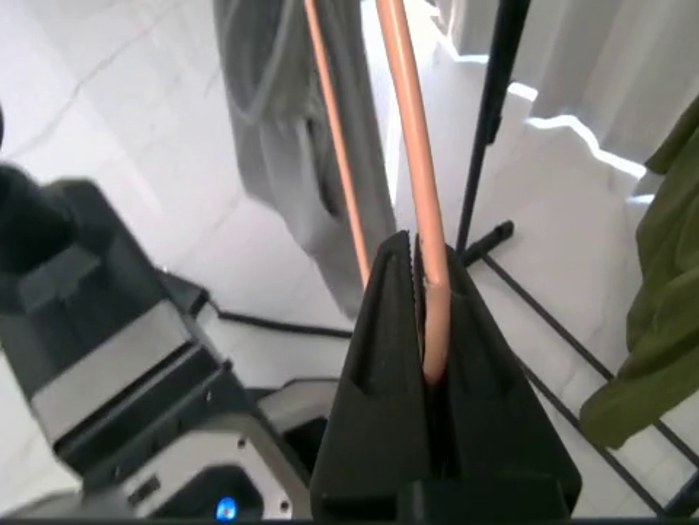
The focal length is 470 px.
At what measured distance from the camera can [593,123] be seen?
1431 millimetres

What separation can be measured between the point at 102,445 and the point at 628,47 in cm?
144.7

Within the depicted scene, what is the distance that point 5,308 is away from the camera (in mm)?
467

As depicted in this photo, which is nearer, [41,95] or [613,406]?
[613,406]

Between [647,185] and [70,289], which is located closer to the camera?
[70,289]

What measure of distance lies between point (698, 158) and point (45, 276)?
0.78 metres

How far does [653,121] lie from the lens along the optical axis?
4.115ft

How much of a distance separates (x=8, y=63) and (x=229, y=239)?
4.151ft

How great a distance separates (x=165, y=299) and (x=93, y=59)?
1.76 m

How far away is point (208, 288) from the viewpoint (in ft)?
4.26

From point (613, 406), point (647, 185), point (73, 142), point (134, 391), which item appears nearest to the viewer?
point (134, 391)

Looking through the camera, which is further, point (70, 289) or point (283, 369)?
point (283, 369)

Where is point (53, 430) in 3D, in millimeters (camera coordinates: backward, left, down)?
(-407, 250, 142)

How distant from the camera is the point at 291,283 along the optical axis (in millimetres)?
1290

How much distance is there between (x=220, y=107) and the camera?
1.63 meters

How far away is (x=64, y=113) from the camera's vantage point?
5.490 feet

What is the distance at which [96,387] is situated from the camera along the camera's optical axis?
0.42 m

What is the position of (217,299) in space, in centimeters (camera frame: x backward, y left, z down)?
(-128.1, 35.0, 9.9)

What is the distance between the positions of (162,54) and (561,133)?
58.01 inches

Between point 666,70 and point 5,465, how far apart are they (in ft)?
6.06

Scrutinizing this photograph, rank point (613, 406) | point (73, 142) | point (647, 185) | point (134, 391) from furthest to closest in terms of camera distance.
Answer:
point (73, 142), point (647, 185), point (613, 406), point (134, 391)

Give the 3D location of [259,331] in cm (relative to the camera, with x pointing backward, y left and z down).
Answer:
(-122.6, 22.8, 17.8)

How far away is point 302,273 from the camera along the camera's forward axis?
1306 mm
